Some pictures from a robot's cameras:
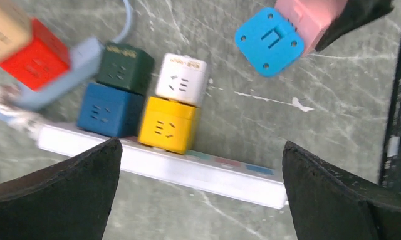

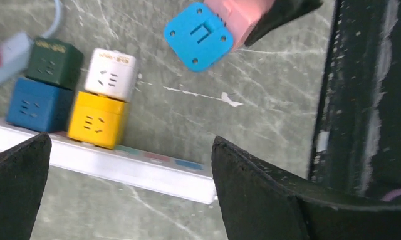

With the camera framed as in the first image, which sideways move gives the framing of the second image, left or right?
Right.
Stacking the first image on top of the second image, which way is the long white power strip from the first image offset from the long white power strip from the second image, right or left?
Right.
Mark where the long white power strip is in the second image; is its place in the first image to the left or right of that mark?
Right.
